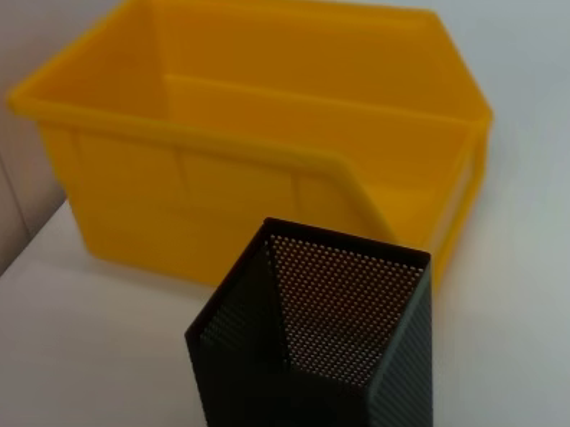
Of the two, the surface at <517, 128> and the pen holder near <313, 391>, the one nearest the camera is the pen holder near <313, 391>.
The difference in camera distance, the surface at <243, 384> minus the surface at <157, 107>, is -238 mm.
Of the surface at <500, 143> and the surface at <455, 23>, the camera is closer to the surface at <500, 143>.
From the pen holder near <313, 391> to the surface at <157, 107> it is 298 mm.
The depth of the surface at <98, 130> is 428 mm.
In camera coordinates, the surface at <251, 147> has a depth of 392 mm.
